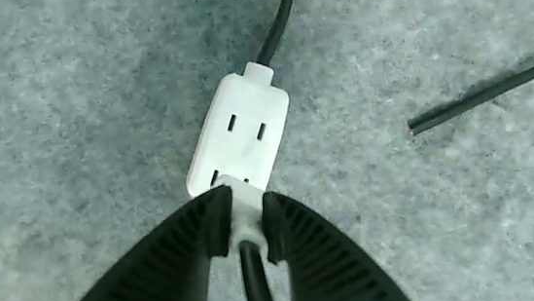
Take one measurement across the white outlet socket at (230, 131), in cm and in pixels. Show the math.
True size: about 3.0 cm
Endpoints: (203, 123), (278, 147)
Size in the image = sqrt((278 - 203)^2 + (147 - 123)^2) = 79 px
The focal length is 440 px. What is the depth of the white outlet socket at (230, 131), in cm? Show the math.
Distance = focal length * true size / size in the image = 440 * 3.0 / 79 = 16.7 cm
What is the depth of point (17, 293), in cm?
17.3
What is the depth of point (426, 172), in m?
0.191
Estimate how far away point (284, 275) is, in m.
0.178
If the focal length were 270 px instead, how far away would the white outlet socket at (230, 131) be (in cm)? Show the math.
Distance = focal length * true size / size in the image = 270 * 3.0 / 79 = 10.3 cm
